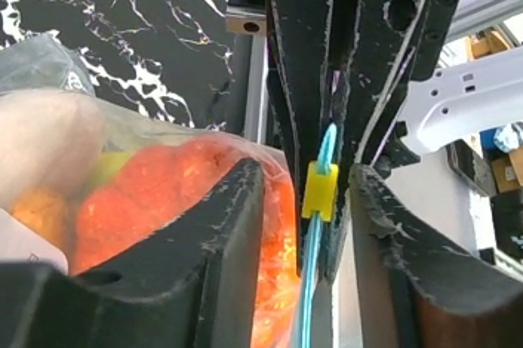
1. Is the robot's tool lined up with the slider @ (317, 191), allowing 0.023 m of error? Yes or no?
Yes.
